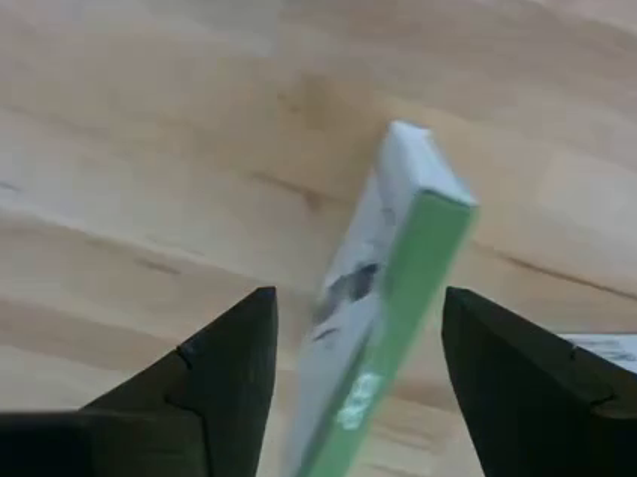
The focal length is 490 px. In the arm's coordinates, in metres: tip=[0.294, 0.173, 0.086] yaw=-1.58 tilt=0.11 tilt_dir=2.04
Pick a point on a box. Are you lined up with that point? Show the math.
Box: at (387, 300)
Going straight down, the gripper lands at: (371, 288)
Gap right in the picture ≈ 0.004 m
Gap up in the picture ≈ -0.001 m
Picture right, in the arm's axes = (cos(yaw), sin(yaw)) = (cos(-1.58), sin(-1.58)) = (-0.009, -1.000)
Picture up, in the arm's axes = (-sin(yaw), cos(yaw)) = (1.000, -0.009)
Move = gap right · picture right + gap up · picture up = 0.004 · (-0.009, -1.000) + (-0.001) · (1.000, -0.009) = (-0.001, -0.004) m
Target = tip + move = (0.294, 0.173) + (-0.001, -0.004) = (0.293, 0.169) m
Length of the move = √((-0.001)² + (-0.004)²) = 0.004 m
Lined up (within 0.02 m)? 0.004 < 0.02, so yes
